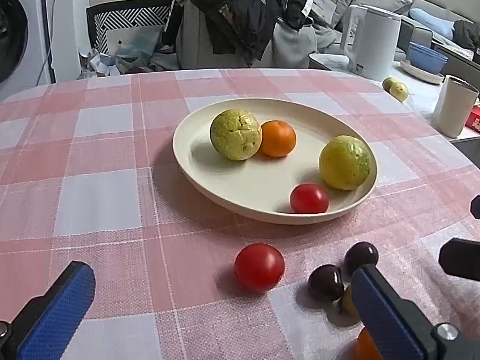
**Question:** If this photo were rotated 180 degrees, which would then sit nearer the bottom edge, the tomato @ x=309, y=198 or the small orange @ x=277, y=138?
**Answer:** the small orange

**Question:** In a top-to-bottom list of what's in the photo, would the small orange @ x=277, y=138 be placed ahead of the tomato @ x=309, y=198?
**Answer:** yes

